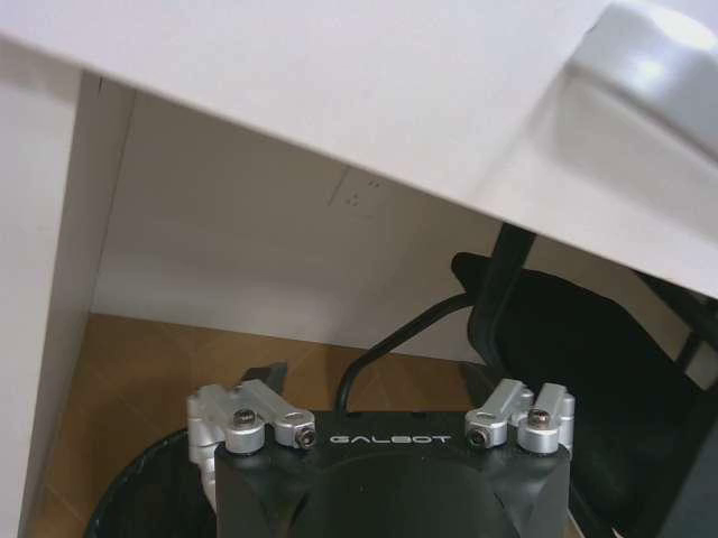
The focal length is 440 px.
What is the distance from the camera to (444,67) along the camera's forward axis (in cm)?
15.5

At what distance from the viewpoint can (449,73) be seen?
155 mm

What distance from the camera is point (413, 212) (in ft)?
2.717

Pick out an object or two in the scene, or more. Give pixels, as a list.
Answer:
- black chair (583, 335)

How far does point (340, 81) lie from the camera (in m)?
0.147
